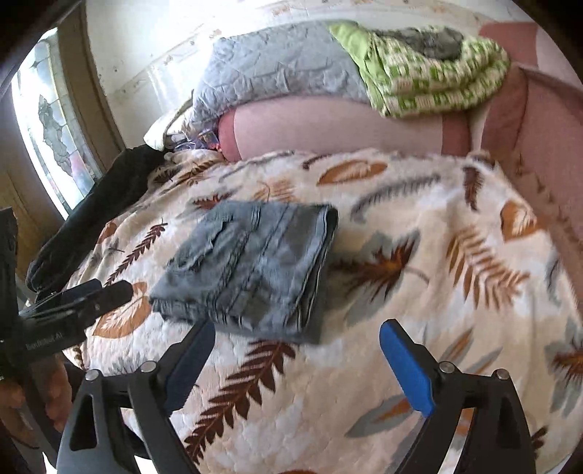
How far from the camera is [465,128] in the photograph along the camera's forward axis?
0.41m

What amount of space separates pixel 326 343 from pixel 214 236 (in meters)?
0.20

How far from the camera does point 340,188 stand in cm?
40.5

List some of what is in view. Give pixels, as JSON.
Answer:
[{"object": "window", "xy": [55, 120]}]

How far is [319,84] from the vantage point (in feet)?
1.51

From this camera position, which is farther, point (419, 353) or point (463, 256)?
point (463, 256)

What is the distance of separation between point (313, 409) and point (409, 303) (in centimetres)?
15.0

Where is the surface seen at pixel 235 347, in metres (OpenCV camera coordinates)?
(-0.067, 0.101, 0.229)

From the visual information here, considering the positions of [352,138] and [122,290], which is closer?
[122,290]

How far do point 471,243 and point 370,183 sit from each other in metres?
0.22

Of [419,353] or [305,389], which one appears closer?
[419,353]

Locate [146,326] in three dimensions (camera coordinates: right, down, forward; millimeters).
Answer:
(-218, 101, 263)

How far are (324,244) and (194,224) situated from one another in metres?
0.29

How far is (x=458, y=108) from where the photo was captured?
389mm

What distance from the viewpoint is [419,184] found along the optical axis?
36.6 centimetres

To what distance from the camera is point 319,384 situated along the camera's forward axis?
7.39 inches

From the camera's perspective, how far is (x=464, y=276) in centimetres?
22.6

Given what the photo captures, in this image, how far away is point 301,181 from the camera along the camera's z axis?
44.8 centimetres
